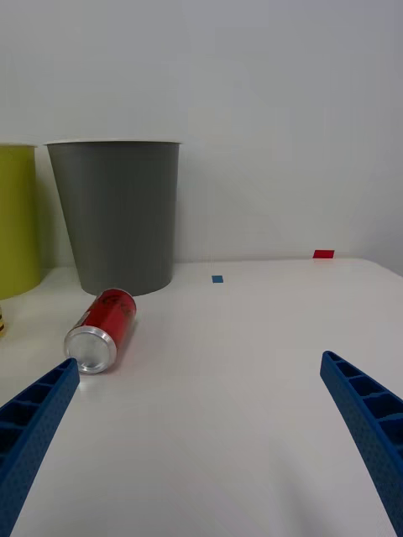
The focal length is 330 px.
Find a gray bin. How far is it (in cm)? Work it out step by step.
Location: (117, 216)
Opposite edges: (64, 218), (175, 218)
Size in pixels = 175 − 64 = 111 px
Physical size ≈ 16.9 cm
Depth = focal length × physical size ÷ size in pixels = 330 × 16.9 ÷ 111 = 50.2 cm
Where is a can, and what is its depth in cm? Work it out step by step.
Location: (102, 329)
Opposite edges: (83, 315), (122, 347)
Size in pixels = √((122 − 83)² + (347 − 315)²) = 50 px
Physical size ≈ 5.1 cm
Depth = focal length × physical size ÷ size in pixels = 330 × 5.1 ÷ 50 = 33.7 cm
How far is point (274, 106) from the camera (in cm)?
59.8
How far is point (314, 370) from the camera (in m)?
0.334
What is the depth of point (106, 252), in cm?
48.6
